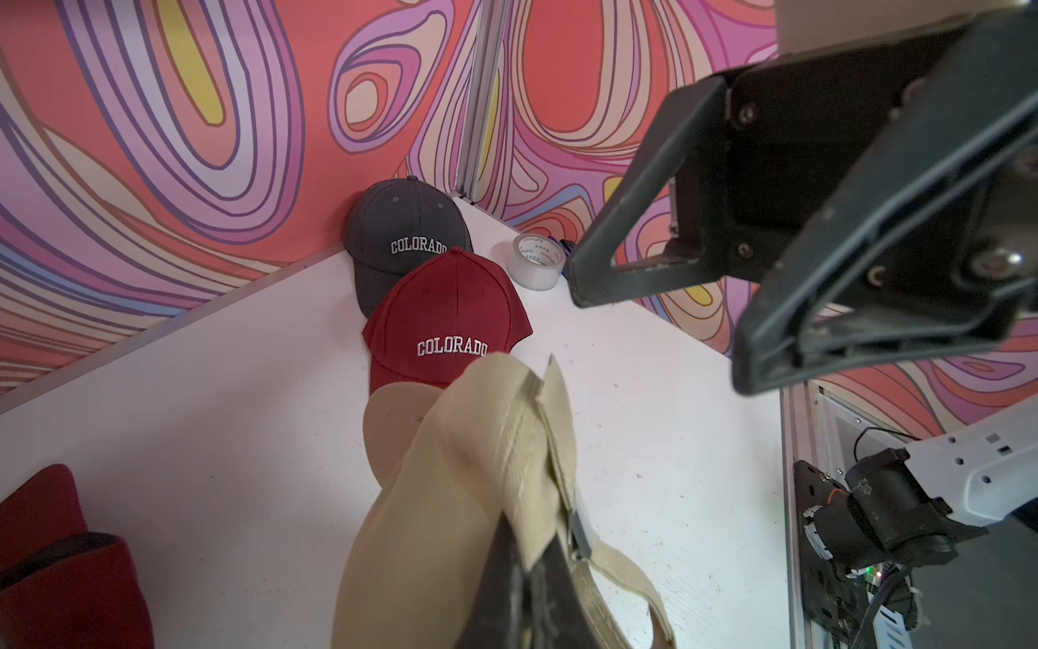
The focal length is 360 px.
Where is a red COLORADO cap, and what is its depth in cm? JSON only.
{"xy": [448, 316], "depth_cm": 39.7}
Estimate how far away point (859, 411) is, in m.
0.645
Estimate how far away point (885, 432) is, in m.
0.622
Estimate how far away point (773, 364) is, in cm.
7.5
